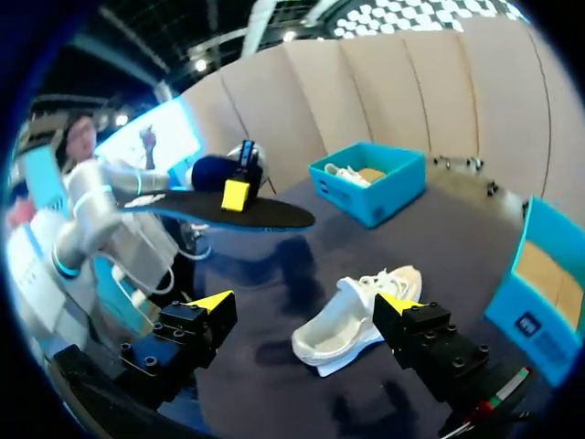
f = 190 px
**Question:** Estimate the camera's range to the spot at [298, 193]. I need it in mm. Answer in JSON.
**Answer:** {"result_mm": 943}

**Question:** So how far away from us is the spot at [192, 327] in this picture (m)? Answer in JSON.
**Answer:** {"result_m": 0.063}

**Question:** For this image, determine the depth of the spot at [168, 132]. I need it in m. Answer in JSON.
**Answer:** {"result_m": 1.304}

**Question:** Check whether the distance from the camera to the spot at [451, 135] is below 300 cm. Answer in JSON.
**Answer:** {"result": true}

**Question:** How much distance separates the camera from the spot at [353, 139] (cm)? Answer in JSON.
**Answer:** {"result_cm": 203.2}

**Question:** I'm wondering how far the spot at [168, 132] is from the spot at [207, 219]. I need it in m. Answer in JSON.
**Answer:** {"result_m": 1.861}

